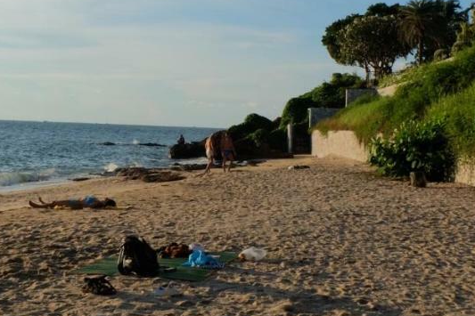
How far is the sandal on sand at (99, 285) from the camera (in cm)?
789.5
